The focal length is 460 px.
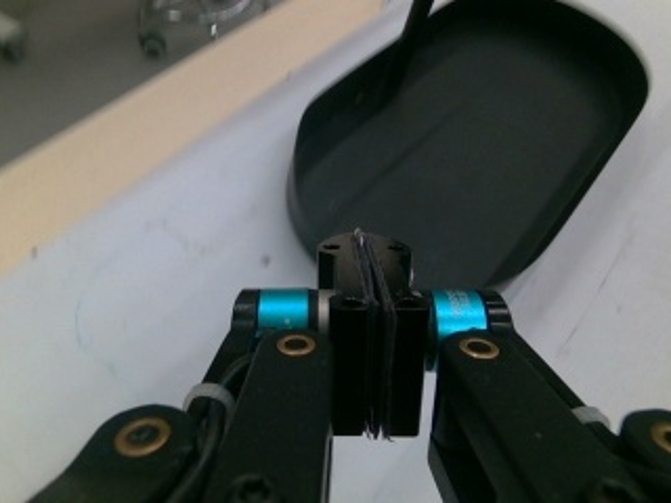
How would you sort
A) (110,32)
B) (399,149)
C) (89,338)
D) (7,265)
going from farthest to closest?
(110,32)
(399,149)
(7,265)
(89,338)

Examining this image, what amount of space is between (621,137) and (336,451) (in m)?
0.270

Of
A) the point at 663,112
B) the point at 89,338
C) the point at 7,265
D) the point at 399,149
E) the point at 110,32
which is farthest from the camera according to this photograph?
the point at 110,32

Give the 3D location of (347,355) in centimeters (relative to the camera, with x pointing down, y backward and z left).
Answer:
(1.9, -8.4, -0.2)

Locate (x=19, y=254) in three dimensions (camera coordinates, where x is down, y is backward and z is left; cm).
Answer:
(0.2, -24.8, 17.8)

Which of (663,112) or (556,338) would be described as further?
(663,112)

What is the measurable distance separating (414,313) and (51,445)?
0.188m

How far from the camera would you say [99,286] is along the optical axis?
8.93 inches

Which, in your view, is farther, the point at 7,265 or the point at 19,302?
the point at 7,265

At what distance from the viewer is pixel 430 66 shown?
13.42 inches

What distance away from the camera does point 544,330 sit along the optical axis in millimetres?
246

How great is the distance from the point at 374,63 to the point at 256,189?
0.382 feet

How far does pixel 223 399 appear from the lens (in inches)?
2.63

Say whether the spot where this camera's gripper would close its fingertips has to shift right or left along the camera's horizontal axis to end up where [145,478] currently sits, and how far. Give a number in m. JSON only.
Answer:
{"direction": "left", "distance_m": 0.026}

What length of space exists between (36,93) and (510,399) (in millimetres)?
1392

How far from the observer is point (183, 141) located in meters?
0.301

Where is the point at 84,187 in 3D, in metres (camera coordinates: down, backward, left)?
(-0.040, -0.275, 0.156)

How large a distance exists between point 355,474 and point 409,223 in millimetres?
138

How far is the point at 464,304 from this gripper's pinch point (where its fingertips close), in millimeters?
33

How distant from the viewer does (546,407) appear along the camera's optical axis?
2.34 inches

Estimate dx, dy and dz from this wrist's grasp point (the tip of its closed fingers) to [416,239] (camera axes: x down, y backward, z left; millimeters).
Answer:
(-14, -150, -41)

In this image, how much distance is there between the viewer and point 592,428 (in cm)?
6.3

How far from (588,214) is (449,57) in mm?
155

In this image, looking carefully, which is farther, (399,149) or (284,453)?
(399,149)

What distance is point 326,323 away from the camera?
0.283 ft

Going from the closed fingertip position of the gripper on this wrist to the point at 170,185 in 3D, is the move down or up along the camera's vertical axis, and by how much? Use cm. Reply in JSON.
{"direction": "up", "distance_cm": 4.6}

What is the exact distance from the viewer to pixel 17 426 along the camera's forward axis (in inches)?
7.51
